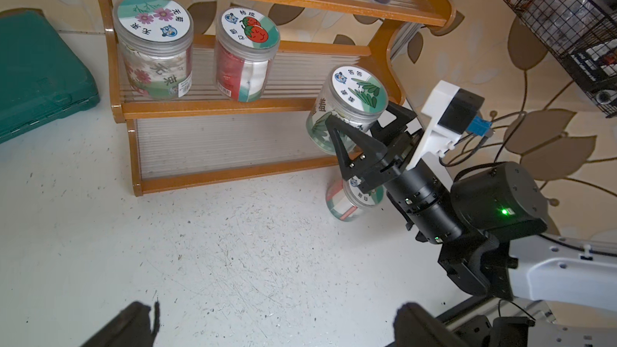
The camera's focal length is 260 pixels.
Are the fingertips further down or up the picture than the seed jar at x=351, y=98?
Down
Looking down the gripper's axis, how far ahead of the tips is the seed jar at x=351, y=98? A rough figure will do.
Roughly 0.26 m
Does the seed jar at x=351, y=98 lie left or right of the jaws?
Right
